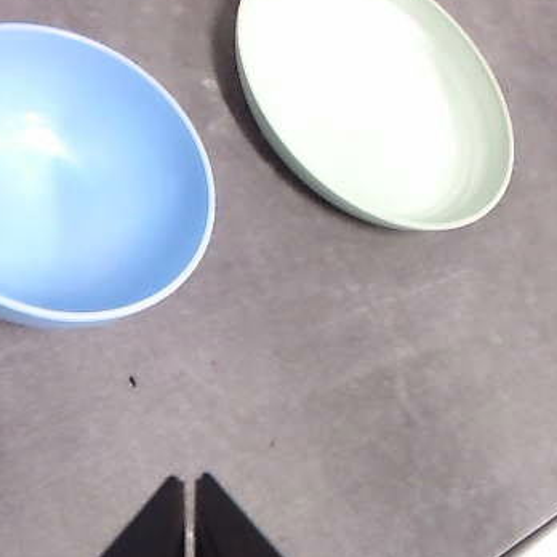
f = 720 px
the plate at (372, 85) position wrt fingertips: right 0.116 metres, then up 0.050 metres, then forward 0.392 metres
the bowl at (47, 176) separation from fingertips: 0.249 metres
